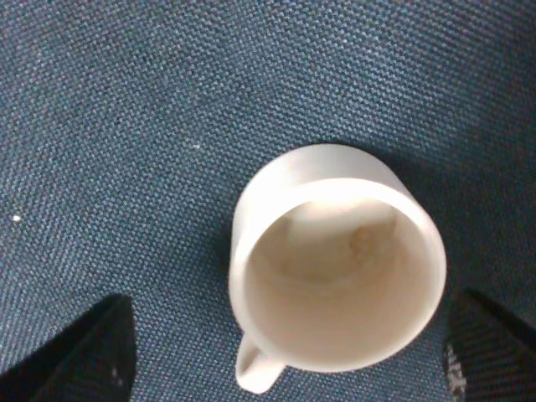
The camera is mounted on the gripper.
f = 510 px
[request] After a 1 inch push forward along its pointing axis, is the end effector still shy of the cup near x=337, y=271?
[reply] Yes
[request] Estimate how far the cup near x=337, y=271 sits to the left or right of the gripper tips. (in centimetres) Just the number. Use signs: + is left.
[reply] -1.8
